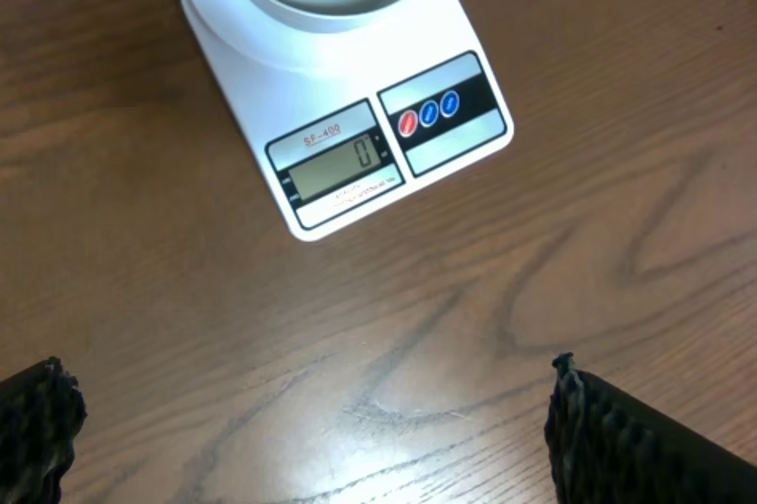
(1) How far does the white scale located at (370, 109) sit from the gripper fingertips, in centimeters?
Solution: The fingertips are 23.2 cm from the white scale located at (370, 109).
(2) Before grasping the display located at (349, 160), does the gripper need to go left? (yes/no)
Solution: No
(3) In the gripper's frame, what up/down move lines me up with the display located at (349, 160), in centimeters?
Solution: The up/down offset of the display located at (349, 160) from the tool axis, in the gripper frame, is 3.3 cm down.
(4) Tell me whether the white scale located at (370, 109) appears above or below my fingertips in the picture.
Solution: In the picture, the white scale located at (370, 109) is above the fingertips.
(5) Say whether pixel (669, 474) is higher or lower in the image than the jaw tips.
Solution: Pixel (669, 474) is lower in the image.
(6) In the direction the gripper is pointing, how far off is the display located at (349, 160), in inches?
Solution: Around 8.5 in to go.
